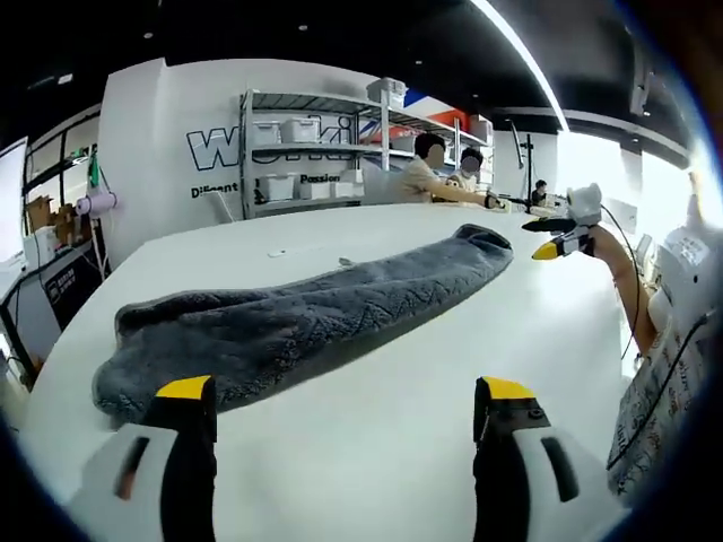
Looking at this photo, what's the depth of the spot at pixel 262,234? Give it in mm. 666
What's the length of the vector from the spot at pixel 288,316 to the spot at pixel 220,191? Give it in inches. 102.8
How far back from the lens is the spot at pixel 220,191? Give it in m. 2.193
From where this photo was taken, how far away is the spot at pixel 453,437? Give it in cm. 12.1
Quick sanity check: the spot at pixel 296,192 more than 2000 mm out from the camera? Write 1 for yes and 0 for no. 1
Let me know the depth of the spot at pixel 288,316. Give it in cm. 19.3
